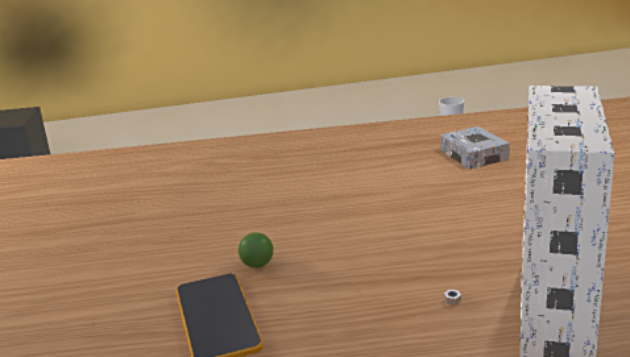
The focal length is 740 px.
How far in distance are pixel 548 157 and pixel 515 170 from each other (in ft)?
1.613

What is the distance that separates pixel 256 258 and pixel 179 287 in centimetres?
9.4

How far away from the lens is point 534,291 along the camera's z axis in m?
0.670

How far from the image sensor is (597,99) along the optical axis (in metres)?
0.711

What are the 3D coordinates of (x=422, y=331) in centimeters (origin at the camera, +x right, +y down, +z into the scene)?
(11.1, 15.7, 76.3)

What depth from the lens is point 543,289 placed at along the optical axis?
66.6 centimetres

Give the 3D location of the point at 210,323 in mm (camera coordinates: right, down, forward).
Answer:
(-111, 153, 788)

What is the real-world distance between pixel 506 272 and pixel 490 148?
0.303 meters

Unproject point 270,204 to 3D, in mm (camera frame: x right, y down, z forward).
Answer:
(-63, 37, 1049)

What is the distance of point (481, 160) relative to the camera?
1108mm

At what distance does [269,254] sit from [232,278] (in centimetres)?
5.2

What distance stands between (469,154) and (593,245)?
0.471 meters

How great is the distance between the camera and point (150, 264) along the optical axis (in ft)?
3.033

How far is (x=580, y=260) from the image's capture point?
0.644 metres

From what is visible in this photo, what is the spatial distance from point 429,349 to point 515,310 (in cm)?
11.5

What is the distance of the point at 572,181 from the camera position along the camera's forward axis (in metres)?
0.615

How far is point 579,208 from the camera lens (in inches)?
24.57

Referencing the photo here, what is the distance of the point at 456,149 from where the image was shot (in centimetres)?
112.8
